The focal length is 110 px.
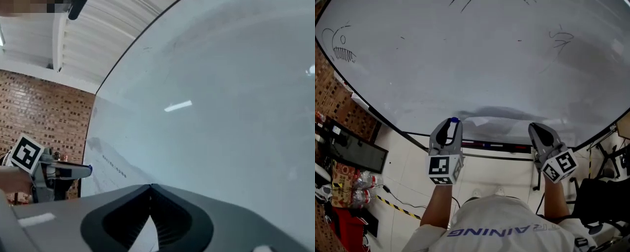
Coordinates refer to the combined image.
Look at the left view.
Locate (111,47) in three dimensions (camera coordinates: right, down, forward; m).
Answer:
(-0.647, -1.165, 1.327)

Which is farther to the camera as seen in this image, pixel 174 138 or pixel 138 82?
pixel 138 82

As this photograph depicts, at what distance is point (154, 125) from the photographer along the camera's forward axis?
17.2 centimetres

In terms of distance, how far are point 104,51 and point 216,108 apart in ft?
6.223

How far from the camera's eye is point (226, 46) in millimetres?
110

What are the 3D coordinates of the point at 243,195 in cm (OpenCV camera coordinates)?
(7.5, 5.8, 7.0)

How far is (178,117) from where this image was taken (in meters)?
0.143

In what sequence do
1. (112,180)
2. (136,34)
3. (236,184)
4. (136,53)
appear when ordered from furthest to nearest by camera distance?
(136,34)
(136,53)
(112,180)
(236,184)

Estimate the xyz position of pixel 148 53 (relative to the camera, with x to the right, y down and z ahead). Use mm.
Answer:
(-21, -190, 257)

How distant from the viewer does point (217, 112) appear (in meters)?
0.107

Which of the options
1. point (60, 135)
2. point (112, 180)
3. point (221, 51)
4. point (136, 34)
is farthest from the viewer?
point (60, 135)

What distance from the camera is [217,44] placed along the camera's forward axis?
0.394 ft

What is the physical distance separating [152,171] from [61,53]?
2.288 meters

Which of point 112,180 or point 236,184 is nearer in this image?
point 236,184

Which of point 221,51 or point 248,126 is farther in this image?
point 221,51

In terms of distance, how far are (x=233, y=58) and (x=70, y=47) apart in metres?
2.105

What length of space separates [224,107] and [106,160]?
1.034 ft

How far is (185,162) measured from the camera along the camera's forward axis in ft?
0.392

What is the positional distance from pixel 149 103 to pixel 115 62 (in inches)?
72.67

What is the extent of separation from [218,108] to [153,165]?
0.373 ft

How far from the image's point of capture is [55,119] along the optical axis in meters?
1.323

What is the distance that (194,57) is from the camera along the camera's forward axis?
0.479ft

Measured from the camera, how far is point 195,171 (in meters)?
0.108
